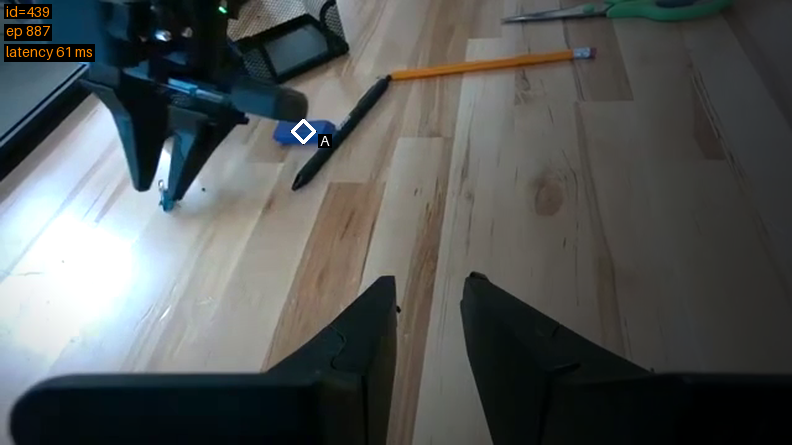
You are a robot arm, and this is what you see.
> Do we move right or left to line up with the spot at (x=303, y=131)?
left
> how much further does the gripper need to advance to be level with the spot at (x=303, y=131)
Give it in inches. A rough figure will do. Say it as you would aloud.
nine inches
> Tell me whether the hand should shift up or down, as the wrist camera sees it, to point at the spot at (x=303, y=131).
up
